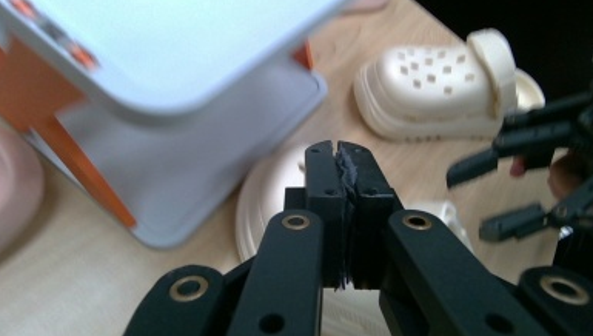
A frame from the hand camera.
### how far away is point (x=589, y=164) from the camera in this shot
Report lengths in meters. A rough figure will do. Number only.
0.22

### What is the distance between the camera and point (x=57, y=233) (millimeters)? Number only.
231

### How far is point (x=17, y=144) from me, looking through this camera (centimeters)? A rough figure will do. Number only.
22

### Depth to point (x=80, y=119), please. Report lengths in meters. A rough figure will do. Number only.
0.26

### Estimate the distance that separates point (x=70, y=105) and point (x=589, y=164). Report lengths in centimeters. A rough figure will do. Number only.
31

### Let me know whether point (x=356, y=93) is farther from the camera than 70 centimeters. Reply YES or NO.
NO

